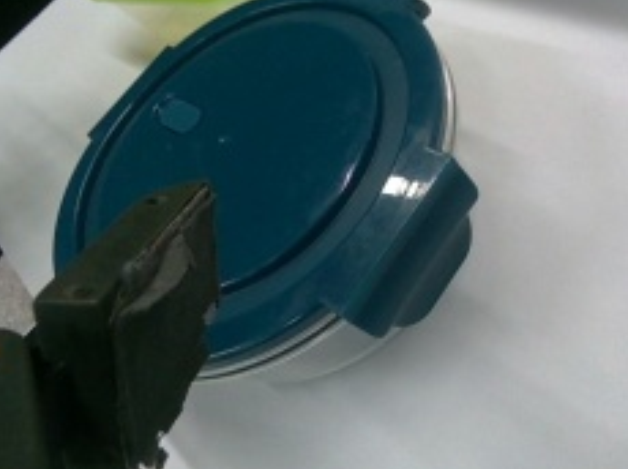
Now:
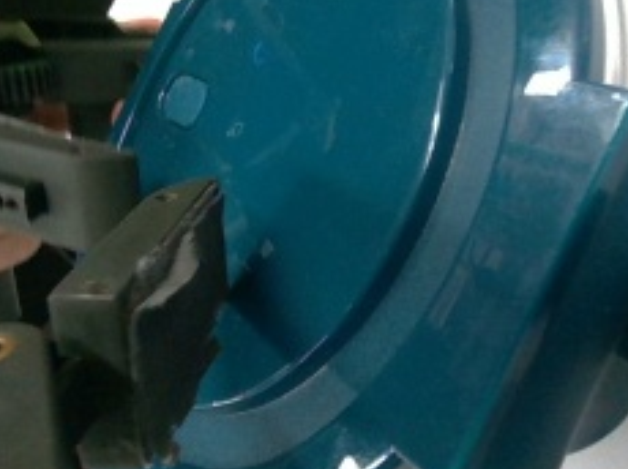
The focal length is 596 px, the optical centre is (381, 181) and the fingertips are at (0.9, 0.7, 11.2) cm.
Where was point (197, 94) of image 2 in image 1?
[192, 113]
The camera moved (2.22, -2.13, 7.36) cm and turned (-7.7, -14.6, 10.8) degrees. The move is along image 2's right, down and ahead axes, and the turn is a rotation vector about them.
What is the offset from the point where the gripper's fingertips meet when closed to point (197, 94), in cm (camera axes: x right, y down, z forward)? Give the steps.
Same point in image 1: (192, 113)
Lens distortion: small
Corrected for the turn = (192, 113) rotated by (7.7, 14.6, -10.8) degrees = (331, 58)
Disparity in x = 331 - 197 = 134 px
Pixels from centre = 331 - 381 = -50 px
Depth = (focal length * move right - pixels from centre * move ahead) / disparity = (596 * 2.22 - (-50) * 7.36) / 134 = (1323.12 - (-368)) / 134 = 1691.12 / 134 = 12.6 cm
Right of the camera = (x - centre x) * depth / focal length = (197 - 381) * 12.6 / 596 = -3.9 cm
Down from the camera = (y - centre y) * depth / focal length = (94 - 181) * 12.6 / 596 = -1.8 cm
From the fingertips = (right, down, depth) - fingertips = (-3.9, -1.8, 12.6) - (0.9, 0.7, 11.2) = (-4.8, -2.5, 1.4) cm
Would the fingertips close on that exact spot? no
